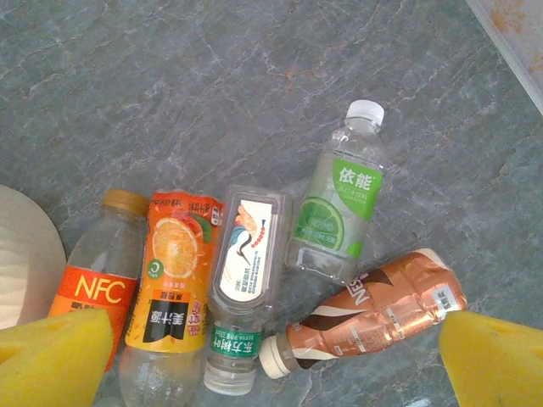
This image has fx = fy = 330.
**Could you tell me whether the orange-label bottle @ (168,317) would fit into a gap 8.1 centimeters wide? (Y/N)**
Y

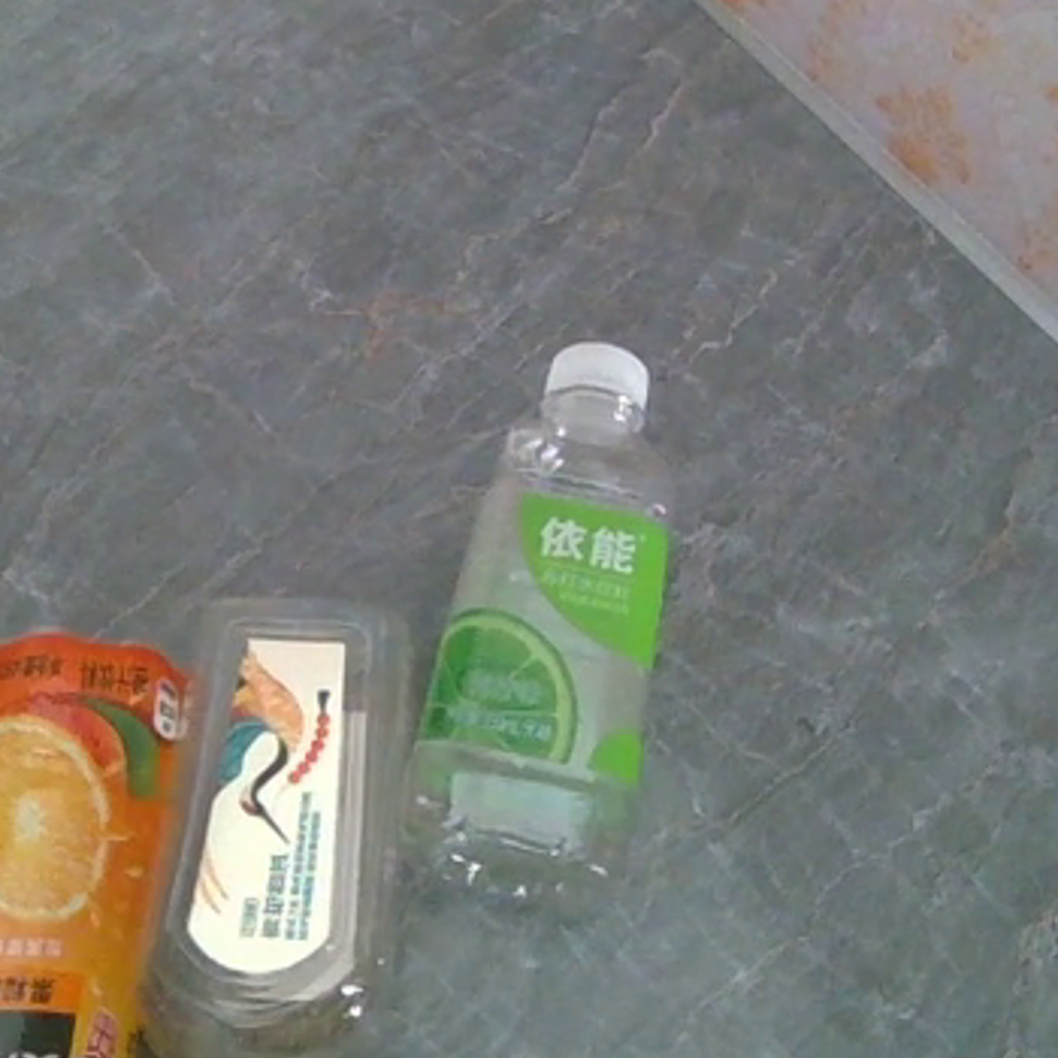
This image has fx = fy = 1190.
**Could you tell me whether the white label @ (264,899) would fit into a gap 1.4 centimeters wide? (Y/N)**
N

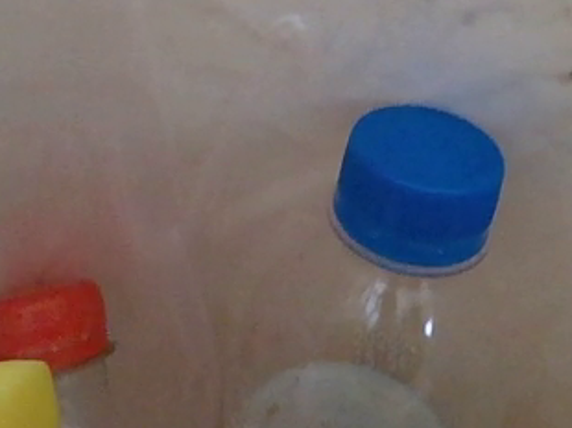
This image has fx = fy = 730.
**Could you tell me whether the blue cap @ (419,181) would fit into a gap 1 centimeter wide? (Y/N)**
N

